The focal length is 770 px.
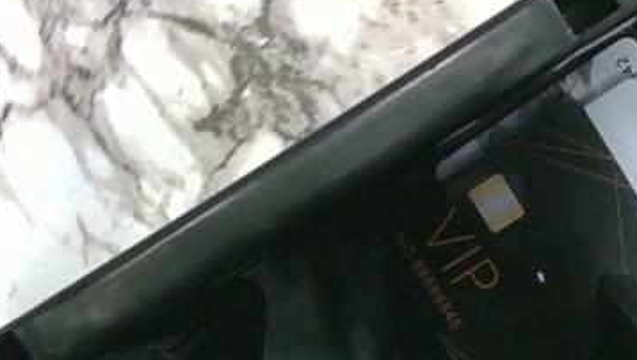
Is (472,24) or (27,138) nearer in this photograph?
(472,24)

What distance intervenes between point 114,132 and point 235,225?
86 millimetres

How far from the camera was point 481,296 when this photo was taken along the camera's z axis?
0.510ft

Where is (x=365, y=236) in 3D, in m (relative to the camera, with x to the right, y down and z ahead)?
(0.010, 0.012, 0.159)

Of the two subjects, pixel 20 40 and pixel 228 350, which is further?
pixel 20 40

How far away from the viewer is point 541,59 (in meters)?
0.103

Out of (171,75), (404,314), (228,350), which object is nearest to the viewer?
(228,350)

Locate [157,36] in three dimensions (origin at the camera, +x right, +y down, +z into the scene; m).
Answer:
(-0.035, -0.032, 0.186)

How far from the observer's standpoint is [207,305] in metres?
0.127

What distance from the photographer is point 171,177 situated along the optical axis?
18.7cm

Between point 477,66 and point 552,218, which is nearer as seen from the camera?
point 477,66

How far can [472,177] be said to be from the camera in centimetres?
15.2

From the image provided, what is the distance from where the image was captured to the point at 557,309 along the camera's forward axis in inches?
5.95

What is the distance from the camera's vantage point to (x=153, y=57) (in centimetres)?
18.6

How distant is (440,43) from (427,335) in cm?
6.5

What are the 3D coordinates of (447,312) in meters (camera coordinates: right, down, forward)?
(0.027, 0.027, 0.158)

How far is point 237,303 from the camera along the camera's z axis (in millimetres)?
134

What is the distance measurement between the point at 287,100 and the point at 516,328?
0.239 ft

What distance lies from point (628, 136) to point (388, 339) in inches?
2.54

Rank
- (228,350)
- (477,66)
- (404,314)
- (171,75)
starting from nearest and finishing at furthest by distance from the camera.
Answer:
1. (477,66)
2. (228,350)
3. (404,314)
4. (171,75)

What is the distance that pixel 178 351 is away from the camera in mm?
108

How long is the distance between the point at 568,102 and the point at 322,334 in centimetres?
7.0

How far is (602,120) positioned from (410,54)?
51mm
